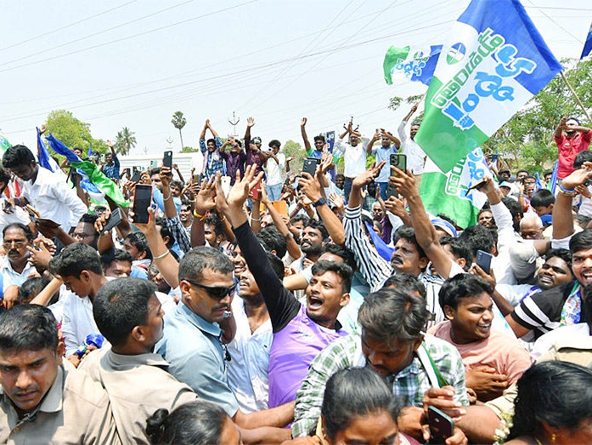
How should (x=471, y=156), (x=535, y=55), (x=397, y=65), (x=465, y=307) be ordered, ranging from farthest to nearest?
(x=397, y=65) > (x=471, y=156) > (x=535, y=55) > (x=465, y=307)

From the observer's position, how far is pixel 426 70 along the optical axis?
24.4ft

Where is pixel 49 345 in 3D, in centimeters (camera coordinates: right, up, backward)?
(-101, -50, -234)

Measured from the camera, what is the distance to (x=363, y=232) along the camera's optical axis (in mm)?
4982

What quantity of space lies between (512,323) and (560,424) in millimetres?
2015

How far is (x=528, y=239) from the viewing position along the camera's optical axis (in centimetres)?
641

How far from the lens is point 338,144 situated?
11.9 m

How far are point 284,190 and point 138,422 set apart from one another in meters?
6.97

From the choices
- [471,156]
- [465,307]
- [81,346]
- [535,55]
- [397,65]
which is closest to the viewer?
[465,307]

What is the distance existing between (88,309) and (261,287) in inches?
55.3

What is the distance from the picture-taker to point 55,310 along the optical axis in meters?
4.27

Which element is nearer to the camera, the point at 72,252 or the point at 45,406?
the point at 45,406

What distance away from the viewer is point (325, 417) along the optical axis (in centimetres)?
219

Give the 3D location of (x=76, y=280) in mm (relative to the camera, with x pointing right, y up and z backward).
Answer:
(-1405, -370, -3676)

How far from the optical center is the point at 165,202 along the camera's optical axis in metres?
5.84

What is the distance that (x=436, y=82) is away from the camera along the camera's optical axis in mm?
5166

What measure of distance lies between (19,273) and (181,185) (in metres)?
4.30

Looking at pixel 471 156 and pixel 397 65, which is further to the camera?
pixel 397 65

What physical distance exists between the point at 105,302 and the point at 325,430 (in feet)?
3.56

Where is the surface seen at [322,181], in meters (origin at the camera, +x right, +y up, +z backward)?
(0.26, 0.42, -6.22)

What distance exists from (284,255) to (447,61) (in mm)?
2293

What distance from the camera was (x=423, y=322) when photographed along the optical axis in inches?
102

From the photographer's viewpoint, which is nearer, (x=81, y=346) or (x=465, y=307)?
(x=465, y=307)
